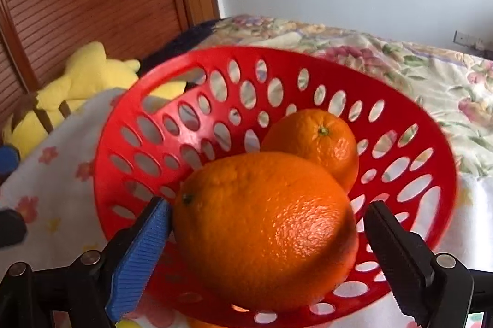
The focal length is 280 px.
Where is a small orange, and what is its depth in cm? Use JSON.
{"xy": [315, 135], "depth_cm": 18.7}
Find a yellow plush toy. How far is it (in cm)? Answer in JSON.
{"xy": [92, 73], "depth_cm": 54.6}
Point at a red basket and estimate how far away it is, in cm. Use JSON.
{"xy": [148, 152], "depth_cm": 22.0}
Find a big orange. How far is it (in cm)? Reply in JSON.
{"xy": [266, 229], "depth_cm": 9.8}
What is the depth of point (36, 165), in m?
0.295
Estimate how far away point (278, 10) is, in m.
2.023
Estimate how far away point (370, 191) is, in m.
0.207
